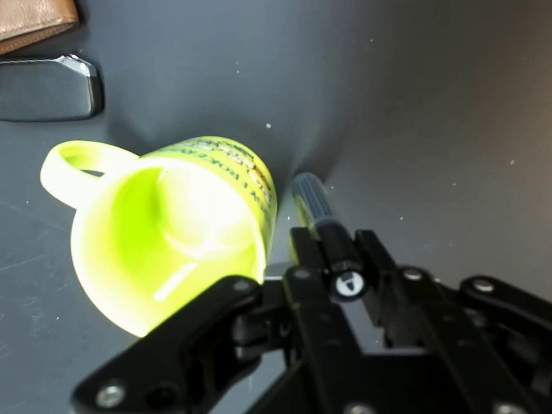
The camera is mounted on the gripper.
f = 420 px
> Determine whether the dark key fob at [41, 89] is positioned farther from the camera than the spot at [249, 177]. Answer in JSON.
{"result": true}
> How far are the dark key fob at [41, 89] and the spot at [156, 221] from each other in millimetres? Answer in JSON.
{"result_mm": 103}
> What depth would a depth sensor at the camera report for the spot at [495, 61] in millimetres? Answer in JSON.
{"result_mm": 239}
> What's the depth to the spot at [452, 210] in millimetres? Answer in JSON.
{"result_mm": 264}
> Estimate the distance between the camera and the spot at [106, 344]. Measure in millimetres. Answer in JSON.
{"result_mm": 310}
